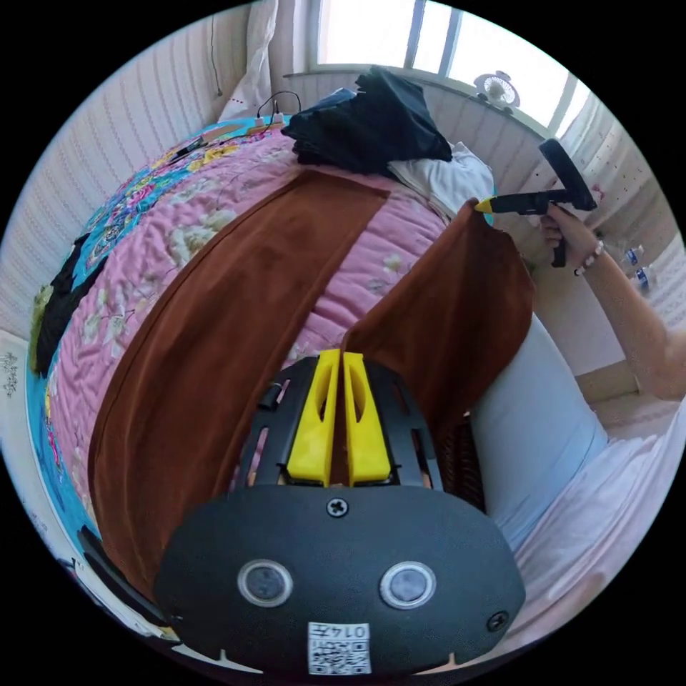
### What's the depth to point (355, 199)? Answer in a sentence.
The distance from the camera to point (355, 199) is 37.5 cm.

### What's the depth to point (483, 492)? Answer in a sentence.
The distance from the camera to point (483, 492) is 25.7 cm.

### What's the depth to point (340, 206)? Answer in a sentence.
The distance from the camera to point (340, 206) is 36.5 cm.

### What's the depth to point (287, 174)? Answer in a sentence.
The distance from the camera to point (287, 174) is 42.4 cm.

